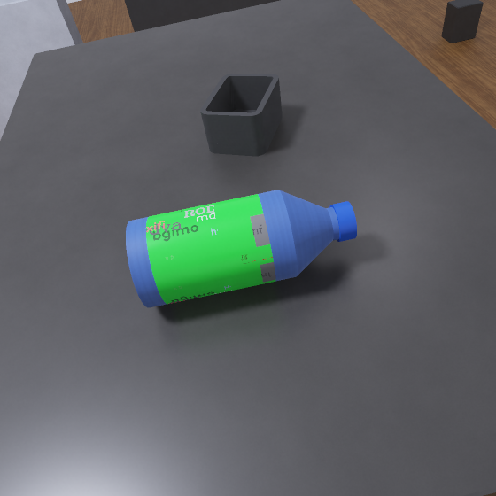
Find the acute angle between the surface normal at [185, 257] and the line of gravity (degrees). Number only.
47
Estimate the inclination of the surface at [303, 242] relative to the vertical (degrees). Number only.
24
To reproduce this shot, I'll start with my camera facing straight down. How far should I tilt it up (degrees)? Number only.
43
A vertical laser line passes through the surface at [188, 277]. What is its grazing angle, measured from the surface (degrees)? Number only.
17
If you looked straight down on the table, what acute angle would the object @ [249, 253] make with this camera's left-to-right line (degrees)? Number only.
9
